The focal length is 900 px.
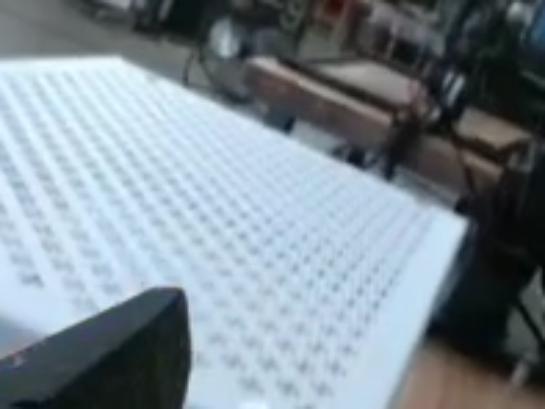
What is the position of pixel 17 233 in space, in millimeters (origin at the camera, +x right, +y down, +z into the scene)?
(-69, 8, 267)

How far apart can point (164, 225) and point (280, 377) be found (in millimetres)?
91

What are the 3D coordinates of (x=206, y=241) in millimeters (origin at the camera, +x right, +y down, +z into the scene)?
(-21, 12, 307)

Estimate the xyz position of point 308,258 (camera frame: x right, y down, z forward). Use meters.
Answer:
(0.014, 0.019, 0.326)

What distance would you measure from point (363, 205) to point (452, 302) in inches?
14.77

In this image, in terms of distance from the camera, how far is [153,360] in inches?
3.91

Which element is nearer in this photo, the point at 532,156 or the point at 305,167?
the point at 305,167

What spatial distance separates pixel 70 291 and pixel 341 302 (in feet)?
0.31

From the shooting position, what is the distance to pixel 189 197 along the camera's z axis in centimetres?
34.2

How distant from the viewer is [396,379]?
0.26 m

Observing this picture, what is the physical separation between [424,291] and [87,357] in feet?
0.85

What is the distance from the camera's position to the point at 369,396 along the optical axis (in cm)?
24.3

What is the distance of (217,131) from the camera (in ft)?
1.47

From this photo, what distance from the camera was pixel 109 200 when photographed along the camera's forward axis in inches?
12.29

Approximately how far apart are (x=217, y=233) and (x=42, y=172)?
0.06 meters

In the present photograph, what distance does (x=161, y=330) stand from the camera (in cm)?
10.2

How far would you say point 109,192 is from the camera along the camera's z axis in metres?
0.32

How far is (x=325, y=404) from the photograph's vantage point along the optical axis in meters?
0.23
